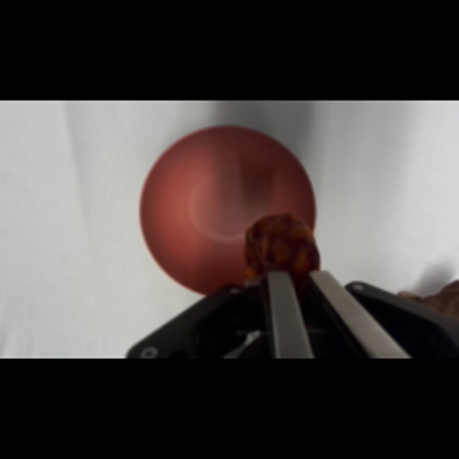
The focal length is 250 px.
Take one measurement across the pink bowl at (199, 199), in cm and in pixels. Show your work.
Actual size: about 16.8 cm
Opposite edges: (156, 257), (285, 150)
Apparent size = sqrt((285 - 156)^2 + (257 - 150)^2) = 168 px
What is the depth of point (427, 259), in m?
0.314
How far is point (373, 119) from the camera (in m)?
0.270
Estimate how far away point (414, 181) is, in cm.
28.8
